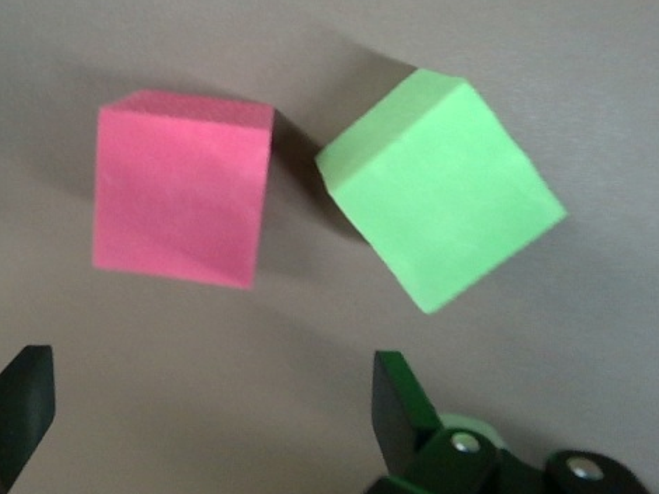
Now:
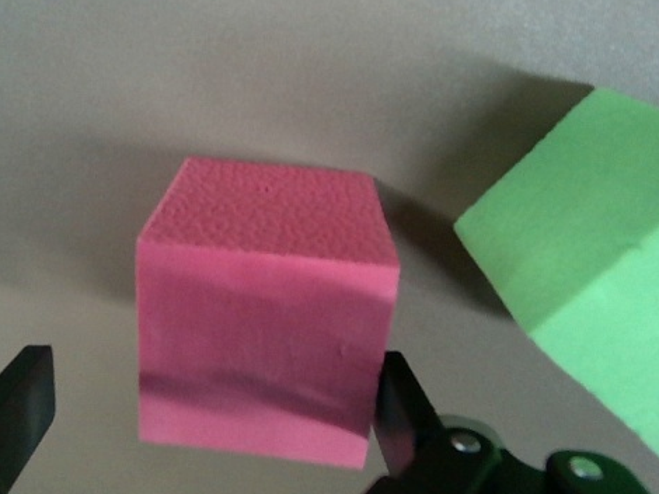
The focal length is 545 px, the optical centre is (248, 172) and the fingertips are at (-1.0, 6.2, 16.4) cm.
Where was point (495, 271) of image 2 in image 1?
[328, 171]
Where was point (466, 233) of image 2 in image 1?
[321, 157]
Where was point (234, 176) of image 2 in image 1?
[173, 96]
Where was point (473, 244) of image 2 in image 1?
[322, 162]
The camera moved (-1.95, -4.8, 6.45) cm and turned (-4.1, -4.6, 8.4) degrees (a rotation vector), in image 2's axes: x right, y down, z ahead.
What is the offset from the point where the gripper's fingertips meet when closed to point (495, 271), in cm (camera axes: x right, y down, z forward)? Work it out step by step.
In image 1: (328, 171)
Lens distortion: small
With the camera's turn undone = (328, 171) rotated by (4.1, 4.6, -8.4) degrees = (370, 117)
Disparity in y = 117 - 271 = -154 px
Pixels from centre = 117 - 172 = -55 px
Depth = (focal length × move down - pixels from centre × move ahead) / disparity = (545 × (-4.8) - (-55) × 6.45) / (-154) = (-2616 - (-354.75)) / (-154) = -2261.25 / (-154) = 14.7 cm
Right of the camera = (x - centre x) × depth / focal length = (495 - 248) × 14.7 / 545 = 6.7 cm
Down from the camera = (y - centre y) × depth / focal length = (271 - 172) × 14.7 / 545 = 2.7 cm
From the fingertips = (right, down, depth) - fingertips = (6.7, 2.7, 14.7) - (-1.0, 6.2, 16.4) = (7.7, -3.5, -1.7) cm
Between the fingers? no
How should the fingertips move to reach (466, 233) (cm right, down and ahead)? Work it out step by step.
In image 1: (321, 157)
Lens distortion: small
With the camera's turn undone = (321, 157) rotated by (4.1, 4.6, -8.4) degrees = (361, 103)
Disparity in y = 103 - 233 = -130 px
Pixels from centre = 103 - 172 = -69 px
Depth = (focal length × move down - pixels from centre × move ahead) / disparity = (545 × (-4.8) - (-69) × 6.45) / (-130) = (-2616 - (-445.05)) / (-130) = -2170.95 / (-130) = 16.7 cm
Right of the camera = (x - centre x) × depth / focal length = (466 - 248) × 16.7 / 545 = 6.7 cm
Down from the camera = (y - centre y) × depth / focal length = (233 - 172) × 16.7 / 545 = 1.9 cm
From the fingertips = (right, down, depth) - fingertips = (6.7, 1.9, 16.7) - (-1.0, 6.2, 16.4) = (7.7, -4.3, 0.3) cm
Between the fingers? no
